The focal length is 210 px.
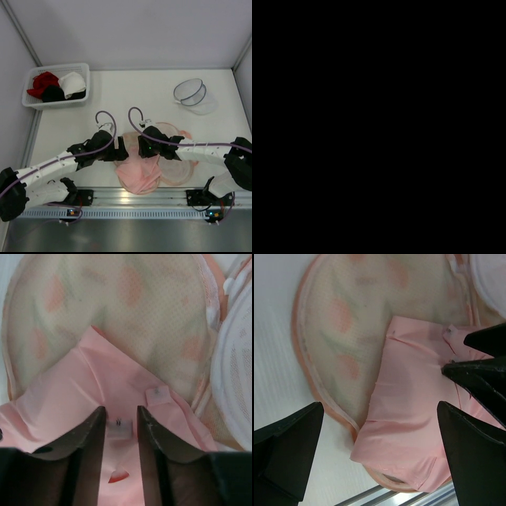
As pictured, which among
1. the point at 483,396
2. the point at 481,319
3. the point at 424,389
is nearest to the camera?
the point at 483,396

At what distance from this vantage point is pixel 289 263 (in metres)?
0.156

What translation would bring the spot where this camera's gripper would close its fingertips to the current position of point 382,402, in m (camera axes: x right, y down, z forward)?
(0.003, 0.002, 0.047)

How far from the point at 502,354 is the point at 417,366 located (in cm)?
8.3

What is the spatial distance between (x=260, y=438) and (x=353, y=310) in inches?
5.36

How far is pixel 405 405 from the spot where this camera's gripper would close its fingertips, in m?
0.055

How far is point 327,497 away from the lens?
0.726ft

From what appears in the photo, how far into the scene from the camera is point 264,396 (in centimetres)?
17.1

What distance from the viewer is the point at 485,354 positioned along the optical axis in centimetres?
21.9

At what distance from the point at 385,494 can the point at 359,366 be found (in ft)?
0.544

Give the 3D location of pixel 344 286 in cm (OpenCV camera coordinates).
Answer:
(-3.1, -8.1, 17.7)

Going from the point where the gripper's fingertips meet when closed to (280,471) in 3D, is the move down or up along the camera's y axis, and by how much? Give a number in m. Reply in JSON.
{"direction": "down", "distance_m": 0.020}

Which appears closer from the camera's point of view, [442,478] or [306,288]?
[306,288]

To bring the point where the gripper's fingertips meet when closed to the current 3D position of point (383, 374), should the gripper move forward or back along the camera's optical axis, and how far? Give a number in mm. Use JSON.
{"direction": "forward", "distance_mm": 49}

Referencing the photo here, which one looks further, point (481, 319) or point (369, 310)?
point (481, 319)

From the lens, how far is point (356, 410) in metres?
0.210

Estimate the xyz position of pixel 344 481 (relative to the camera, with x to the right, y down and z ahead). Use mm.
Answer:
(-40, 113, 225)

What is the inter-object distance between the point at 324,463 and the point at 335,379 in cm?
9.0

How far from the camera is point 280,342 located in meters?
0.166

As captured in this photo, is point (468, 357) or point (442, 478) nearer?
point (468, 357)

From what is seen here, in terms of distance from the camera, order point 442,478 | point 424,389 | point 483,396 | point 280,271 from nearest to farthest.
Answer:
point 280,271
point 483,396
point 424,389
point 442,478

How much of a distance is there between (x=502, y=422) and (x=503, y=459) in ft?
0.378

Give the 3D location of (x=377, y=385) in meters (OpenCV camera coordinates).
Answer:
(-0.003, 0.005, 0.200)

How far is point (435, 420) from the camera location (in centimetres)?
21.2

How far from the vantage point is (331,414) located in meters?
0.200

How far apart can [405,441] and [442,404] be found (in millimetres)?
80

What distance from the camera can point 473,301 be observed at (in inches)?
8.83
